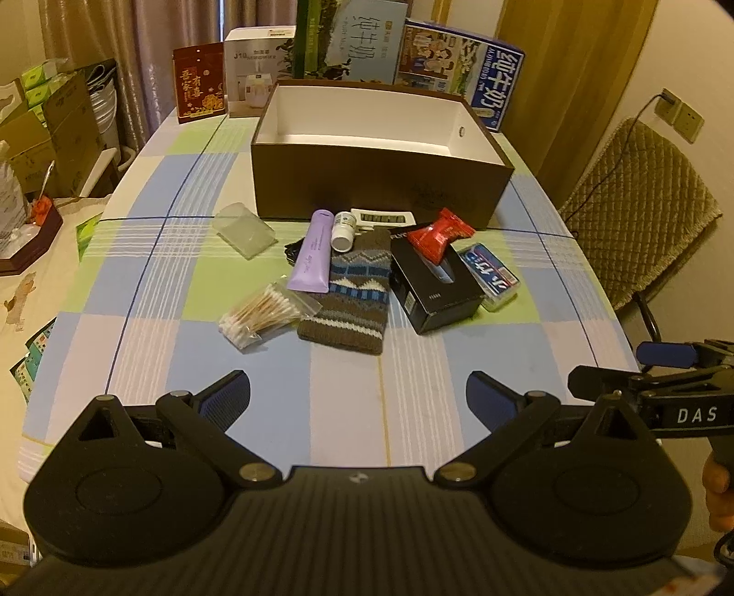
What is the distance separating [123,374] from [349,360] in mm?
246

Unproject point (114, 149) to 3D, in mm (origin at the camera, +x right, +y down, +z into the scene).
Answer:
(-1048, -609, 1104)

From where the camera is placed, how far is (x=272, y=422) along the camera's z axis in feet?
0.965

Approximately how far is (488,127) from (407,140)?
0.853ft

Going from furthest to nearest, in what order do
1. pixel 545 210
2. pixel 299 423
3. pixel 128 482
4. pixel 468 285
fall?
1. pixel 545 210
2. pixel 468 285
3. pixel 299 423
4. pixel 128 482

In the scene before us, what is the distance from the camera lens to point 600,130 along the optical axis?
821 mm

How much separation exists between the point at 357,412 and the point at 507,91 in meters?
0.742

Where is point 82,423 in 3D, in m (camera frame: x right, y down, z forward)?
(-0.072, 0.035, 0.063)

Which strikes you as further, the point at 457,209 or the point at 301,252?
the point at 457,209

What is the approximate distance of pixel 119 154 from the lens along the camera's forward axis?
4.233 feet

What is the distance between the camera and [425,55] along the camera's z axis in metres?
0.582

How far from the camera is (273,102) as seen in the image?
493 millimetres

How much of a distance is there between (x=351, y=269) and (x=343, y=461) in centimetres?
20.6

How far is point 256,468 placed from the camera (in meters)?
0.060

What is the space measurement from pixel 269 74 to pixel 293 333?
0.520 meters

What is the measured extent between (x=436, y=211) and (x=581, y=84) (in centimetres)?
75.5

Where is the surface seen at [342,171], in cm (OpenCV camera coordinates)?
(-2.0, -14.6, 40.1)

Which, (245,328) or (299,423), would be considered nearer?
(299,423)

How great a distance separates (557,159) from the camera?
0.920m

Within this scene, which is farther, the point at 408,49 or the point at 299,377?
the point at 408,49

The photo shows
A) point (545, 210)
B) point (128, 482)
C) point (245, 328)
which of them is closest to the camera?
point (128, 482)

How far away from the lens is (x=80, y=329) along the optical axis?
0.311 m

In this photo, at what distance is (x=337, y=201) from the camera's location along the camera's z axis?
17.26 inches
